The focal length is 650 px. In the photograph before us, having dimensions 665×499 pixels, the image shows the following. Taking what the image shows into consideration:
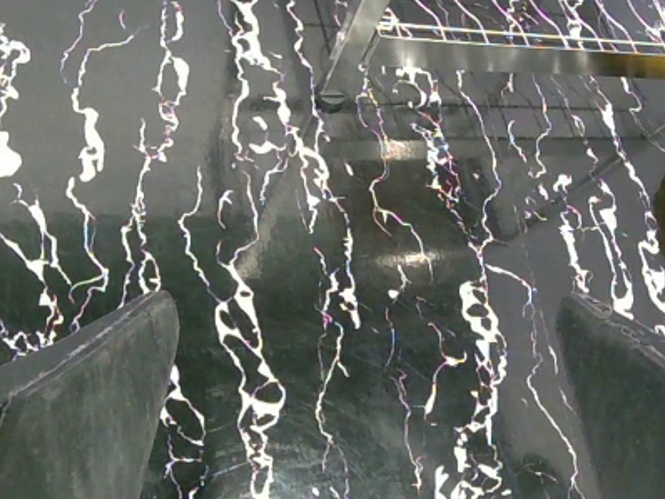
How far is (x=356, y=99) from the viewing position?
489 mm

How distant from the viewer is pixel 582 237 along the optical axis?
49.8 cm

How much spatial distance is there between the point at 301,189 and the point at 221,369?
133mm

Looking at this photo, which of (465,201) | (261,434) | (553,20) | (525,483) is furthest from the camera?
(553,20)

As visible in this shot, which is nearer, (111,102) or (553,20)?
(111,102)

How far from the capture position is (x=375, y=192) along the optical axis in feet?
1.505

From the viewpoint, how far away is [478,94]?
0.528 meters

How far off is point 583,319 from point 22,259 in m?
0.329

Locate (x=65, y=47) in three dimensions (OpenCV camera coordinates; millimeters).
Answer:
(-174, -133, 435)

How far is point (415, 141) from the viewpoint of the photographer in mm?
489

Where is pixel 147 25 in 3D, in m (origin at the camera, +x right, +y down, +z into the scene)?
(-0.129, -0.157, 0.461)

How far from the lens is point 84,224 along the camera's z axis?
0.391 m

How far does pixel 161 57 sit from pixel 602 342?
0.402 m

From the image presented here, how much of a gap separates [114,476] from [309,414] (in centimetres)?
27.4

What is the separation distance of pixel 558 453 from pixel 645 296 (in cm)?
15.6

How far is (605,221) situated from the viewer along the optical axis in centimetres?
51.3

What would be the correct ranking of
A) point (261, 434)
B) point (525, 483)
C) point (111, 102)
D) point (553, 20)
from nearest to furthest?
point (261, 434) < point (525, 483) < point (111, 102) < point (553, 20)

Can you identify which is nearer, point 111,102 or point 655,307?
point 111,102

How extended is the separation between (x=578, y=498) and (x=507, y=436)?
61 millimetres

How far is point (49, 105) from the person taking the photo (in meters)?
0.415

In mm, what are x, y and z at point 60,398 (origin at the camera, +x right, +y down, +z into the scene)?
(-39, 21, 96)

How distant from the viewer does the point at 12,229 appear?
37.8cm

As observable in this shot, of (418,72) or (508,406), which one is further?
(418,72)
